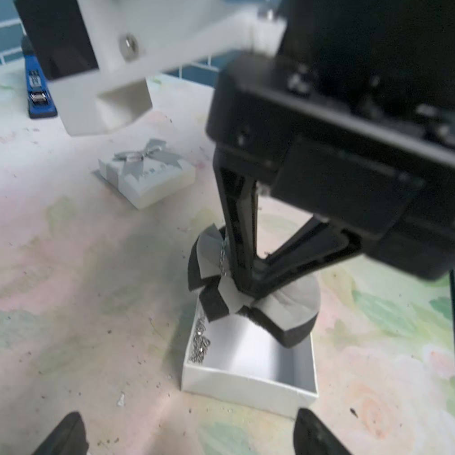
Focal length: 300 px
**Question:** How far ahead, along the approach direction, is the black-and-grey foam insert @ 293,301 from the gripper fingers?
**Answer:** The black-and-grey foam insert @ 293,301: 5.4cm.

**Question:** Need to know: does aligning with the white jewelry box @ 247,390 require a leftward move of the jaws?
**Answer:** no

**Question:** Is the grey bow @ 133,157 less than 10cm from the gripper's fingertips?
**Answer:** no

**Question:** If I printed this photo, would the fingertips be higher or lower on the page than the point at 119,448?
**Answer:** The fingertips are higher in the photo.

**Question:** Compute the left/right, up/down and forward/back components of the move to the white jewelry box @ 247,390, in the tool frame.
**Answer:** Shift 3.2cm right, 5.3cm down and 5.0cm forward.

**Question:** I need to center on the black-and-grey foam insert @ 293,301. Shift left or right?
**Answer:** Pretty sure it's right.

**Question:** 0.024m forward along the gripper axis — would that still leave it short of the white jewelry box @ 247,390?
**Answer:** yes

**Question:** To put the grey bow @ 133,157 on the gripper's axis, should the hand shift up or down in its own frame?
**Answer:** Move up.

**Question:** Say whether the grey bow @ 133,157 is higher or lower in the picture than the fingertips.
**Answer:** In the picture, the grey bow @ 133,157 appears higher than the fingertips.

